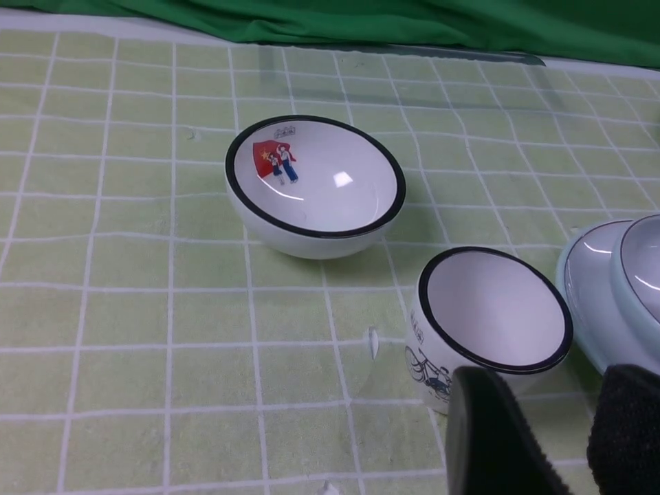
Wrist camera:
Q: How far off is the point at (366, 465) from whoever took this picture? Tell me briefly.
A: Close to 12 inches.
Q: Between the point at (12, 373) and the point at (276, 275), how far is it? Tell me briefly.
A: It comes to 6 inches.
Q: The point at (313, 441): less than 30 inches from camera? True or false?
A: True.
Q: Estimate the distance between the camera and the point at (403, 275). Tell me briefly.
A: Maybe 16 inches.
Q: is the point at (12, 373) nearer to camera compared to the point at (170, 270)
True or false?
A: True.
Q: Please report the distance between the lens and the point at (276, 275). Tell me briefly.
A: Around 15 inches.
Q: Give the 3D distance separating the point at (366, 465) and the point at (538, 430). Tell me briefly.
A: Around 4 inches.
